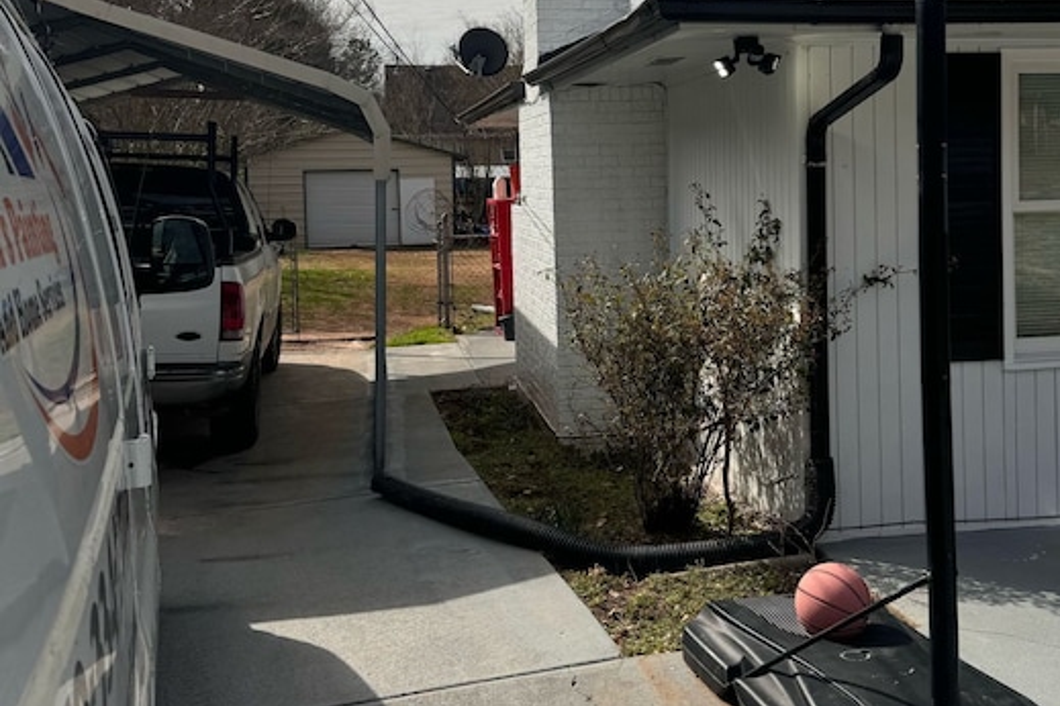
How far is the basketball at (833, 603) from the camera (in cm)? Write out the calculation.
Endpoints: (793, 601), (873, 601)
True size ≈ 28.8 cm
Size in the image = 873 - 793 = 80 px
Focal length ≈ 1280 px
Depth = focal length * true size / size in the image = 1280 * 28.8 / 80 = 460.8 cm
